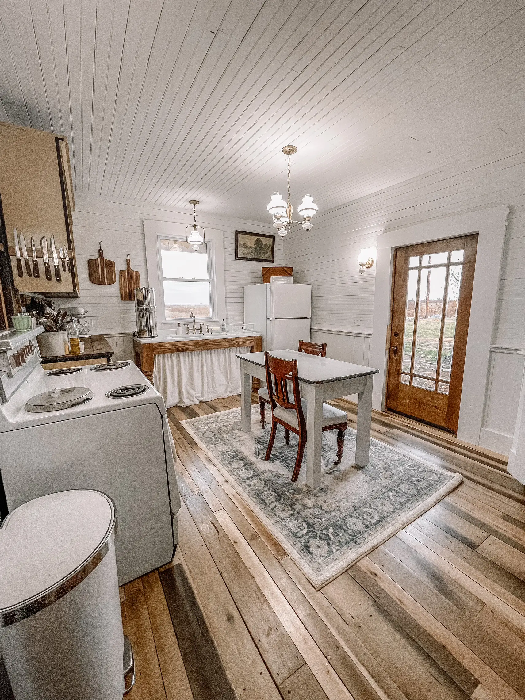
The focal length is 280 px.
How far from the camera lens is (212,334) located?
409 centimetres

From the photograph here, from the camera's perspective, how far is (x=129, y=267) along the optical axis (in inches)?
152

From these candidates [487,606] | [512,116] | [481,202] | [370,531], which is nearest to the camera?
[487,606]

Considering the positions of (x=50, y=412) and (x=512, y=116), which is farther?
(x=512, y=116)

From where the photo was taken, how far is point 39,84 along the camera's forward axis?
175 cm

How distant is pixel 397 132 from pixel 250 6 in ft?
4.80

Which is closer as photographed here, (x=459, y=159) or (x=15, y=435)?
(x=15, y=435)

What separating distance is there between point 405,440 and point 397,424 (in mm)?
403

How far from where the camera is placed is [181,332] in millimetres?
4109

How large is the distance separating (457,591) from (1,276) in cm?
311

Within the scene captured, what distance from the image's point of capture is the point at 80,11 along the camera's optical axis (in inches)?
51.4

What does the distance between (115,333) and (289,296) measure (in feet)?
8.25

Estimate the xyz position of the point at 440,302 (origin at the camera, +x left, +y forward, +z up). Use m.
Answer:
(-1.86, 2.96, 0.50)

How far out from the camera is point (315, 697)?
0.98 m

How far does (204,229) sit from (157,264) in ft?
3.01

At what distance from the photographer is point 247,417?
2.94 meters

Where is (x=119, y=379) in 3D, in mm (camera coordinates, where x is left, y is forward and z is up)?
(849, 1679, -177)

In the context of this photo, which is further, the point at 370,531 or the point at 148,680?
the point at 370,531

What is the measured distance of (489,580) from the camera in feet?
4.61

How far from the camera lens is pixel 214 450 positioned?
2.62 m

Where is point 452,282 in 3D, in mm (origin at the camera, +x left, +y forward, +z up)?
(-1918, 2854, 679)

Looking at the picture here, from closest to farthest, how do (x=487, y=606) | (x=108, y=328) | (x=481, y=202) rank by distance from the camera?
(x=487, y=606) < (x=481, y=202) < (x=108, y=328)

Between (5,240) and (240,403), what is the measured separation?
2565 mm
